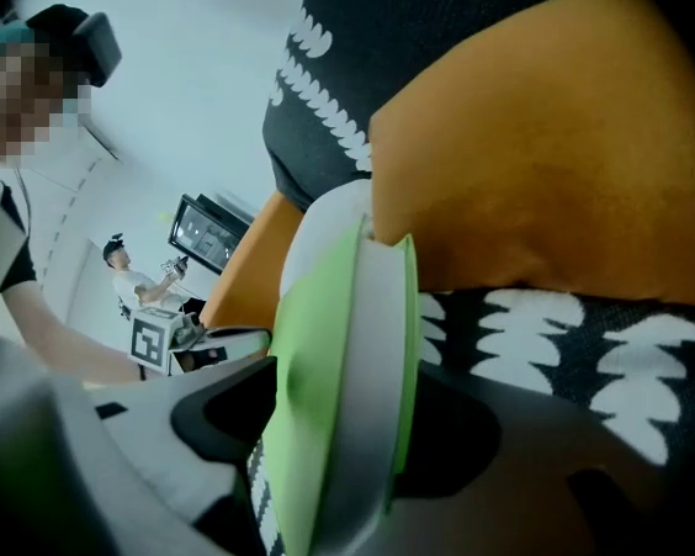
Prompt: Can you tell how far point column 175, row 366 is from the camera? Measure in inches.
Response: 6.1 inches

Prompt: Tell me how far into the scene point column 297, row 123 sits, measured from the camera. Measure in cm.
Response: 24.0 centimetres

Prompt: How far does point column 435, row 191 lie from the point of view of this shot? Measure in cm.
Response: 8.4 centimetres

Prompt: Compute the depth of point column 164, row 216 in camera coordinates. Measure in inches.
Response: 35.9 inches

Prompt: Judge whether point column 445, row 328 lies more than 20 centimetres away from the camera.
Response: no

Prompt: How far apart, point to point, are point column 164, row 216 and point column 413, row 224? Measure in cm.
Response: 158.1 centimetres

